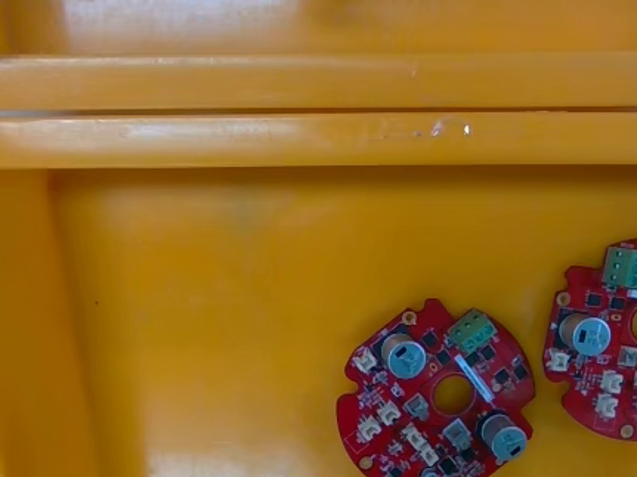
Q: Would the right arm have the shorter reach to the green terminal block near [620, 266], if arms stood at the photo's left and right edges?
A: yes
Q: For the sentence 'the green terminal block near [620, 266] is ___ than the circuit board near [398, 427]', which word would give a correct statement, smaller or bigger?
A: smaller
